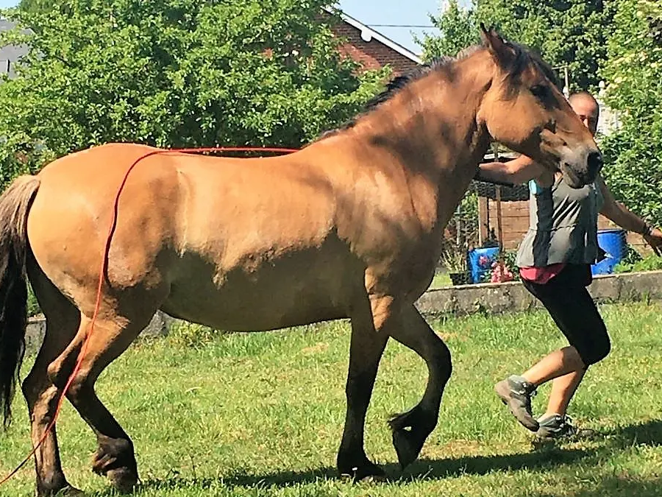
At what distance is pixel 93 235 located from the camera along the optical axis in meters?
5.31

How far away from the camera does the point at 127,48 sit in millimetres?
15429

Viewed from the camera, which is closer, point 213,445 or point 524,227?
point 213,445

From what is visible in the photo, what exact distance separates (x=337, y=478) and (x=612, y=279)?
7601 millimetres

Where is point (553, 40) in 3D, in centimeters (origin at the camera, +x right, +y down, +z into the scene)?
(859, -804, 4196)

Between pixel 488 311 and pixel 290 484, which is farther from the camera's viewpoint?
pixel 488 311

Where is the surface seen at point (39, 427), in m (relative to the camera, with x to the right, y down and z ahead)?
(-1.52, 0.93, 5.58)

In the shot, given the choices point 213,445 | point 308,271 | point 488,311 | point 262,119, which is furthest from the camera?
point 262,119

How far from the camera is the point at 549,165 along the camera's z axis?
6.07 m

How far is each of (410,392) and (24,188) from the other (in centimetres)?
391

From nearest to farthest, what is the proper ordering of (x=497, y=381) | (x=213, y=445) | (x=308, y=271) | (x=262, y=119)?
(x=308, y=271), (x=213, y=445), (x=497, y=381), (x=262, y=119)

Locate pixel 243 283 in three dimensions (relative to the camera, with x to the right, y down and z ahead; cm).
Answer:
(-46, 18, 557)

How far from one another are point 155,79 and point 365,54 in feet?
69.0

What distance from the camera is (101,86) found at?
15237 mm

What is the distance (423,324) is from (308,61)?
512 inches

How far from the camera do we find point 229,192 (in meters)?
5.58

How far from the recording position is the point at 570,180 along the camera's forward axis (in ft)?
19.6

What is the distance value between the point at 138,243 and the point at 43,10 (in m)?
16.3

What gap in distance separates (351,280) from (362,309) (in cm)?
17

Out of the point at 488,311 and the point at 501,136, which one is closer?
the point at 501,136

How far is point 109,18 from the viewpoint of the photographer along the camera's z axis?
16762mm

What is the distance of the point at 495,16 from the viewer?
44.2 m

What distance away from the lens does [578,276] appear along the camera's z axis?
6695 mm
